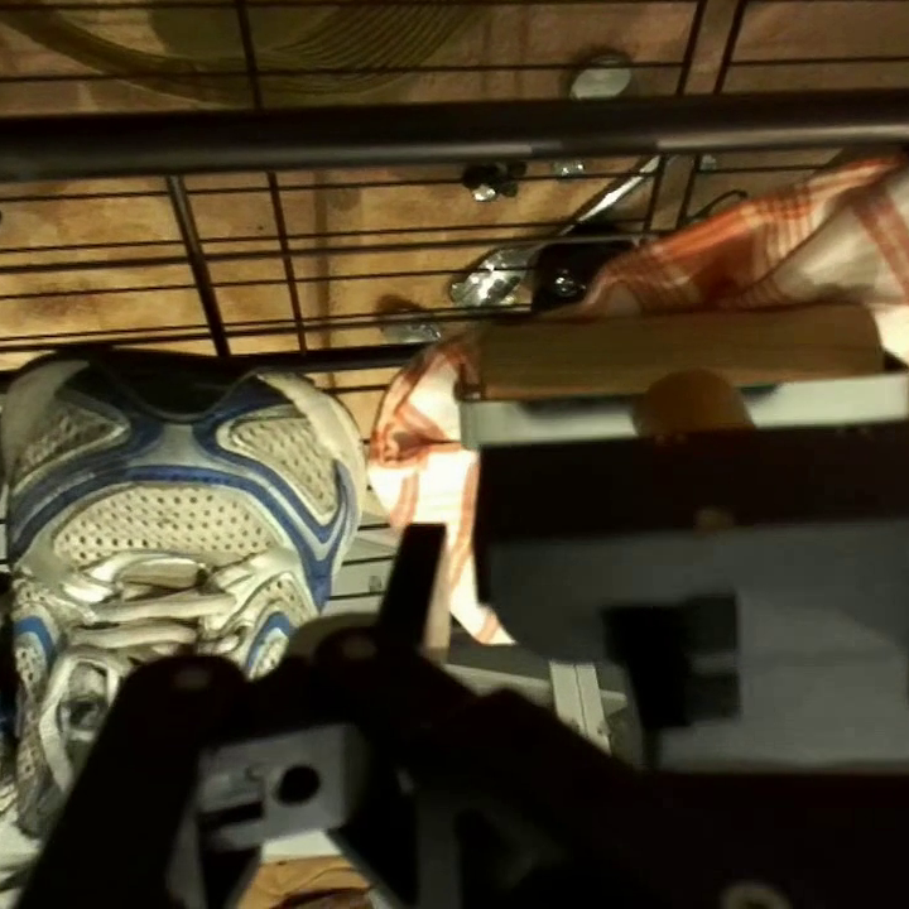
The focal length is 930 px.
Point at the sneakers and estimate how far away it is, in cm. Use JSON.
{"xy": [173, 518], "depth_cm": 24.1}
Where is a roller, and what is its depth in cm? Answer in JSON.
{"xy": [573, 350], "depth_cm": 25.4}
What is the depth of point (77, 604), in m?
0.265
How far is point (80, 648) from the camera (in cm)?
27.2
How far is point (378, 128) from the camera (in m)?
0.211
